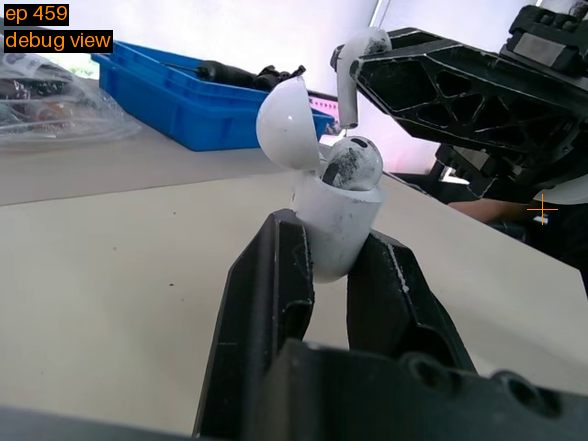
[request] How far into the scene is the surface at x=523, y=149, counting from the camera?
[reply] 0.111 m
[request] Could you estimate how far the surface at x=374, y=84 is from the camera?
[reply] 0.089 m
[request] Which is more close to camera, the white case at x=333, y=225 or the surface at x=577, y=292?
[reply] the white case at x=333, y=225
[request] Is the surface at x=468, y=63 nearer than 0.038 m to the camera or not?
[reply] no
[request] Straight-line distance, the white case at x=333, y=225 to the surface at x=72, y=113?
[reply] 0.370 m
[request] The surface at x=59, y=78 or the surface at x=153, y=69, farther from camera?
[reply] the surface at x=153, y=69
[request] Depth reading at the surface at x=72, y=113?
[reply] 0.350 m
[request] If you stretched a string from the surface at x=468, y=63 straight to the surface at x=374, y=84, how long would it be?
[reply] 0.027 m
